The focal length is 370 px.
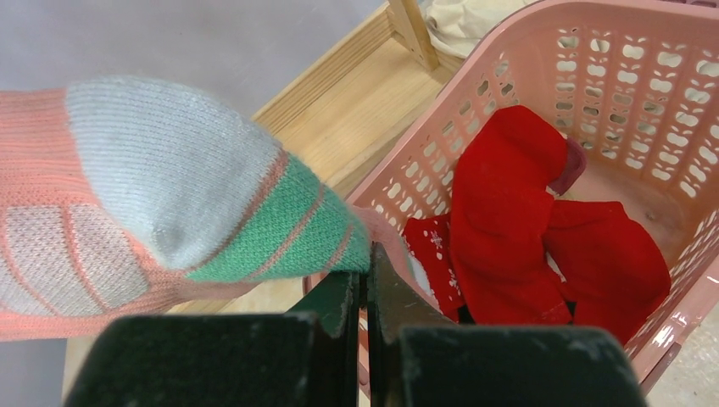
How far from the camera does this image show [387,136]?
447mm

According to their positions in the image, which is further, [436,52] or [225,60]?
[225,60]

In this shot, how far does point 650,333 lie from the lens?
16.9 centimetres

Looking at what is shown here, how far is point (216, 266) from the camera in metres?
0.10

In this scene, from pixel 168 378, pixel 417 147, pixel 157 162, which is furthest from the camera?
pixel 417 147

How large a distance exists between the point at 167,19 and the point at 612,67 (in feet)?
1.81

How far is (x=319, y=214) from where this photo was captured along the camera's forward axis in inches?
4.10

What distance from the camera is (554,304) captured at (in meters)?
0.29

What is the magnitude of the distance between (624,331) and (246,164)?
267 millimetres

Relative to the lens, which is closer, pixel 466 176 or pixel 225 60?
pixel 466 176

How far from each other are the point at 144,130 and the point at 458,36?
42.4cm

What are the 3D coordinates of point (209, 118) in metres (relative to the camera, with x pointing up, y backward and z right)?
(0.021, -0.089, -0.038)

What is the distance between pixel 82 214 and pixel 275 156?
0.171ft

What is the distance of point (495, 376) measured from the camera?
3.0cm

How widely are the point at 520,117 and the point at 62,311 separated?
0.32m

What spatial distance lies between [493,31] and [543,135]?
98 millimetres

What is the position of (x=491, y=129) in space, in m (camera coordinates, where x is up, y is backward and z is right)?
(0.065, -0.318, 0.109)

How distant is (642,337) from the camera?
183 millimetres

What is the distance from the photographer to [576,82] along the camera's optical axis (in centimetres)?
30.4

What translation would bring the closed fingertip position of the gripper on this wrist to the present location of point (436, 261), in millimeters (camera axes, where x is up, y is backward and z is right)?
(-27, -141, 56)

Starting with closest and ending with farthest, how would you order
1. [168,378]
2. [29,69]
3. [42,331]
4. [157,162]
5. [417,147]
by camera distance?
1. [168,378]
2. [157,162]
3. [42,331]
4. [417,147]
5. [29,69]

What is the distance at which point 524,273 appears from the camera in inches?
11.21

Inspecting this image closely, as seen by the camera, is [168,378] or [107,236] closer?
[168,378]

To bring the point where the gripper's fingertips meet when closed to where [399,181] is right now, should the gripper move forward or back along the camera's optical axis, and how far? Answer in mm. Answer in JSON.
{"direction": "forward", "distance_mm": 140}

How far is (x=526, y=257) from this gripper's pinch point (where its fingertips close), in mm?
178

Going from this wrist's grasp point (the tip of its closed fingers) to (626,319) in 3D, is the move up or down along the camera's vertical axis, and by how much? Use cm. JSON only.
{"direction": "down", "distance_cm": 5.8}

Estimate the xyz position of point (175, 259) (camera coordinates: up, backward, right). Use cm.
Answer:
(-1.4, -9.5, -5.0)
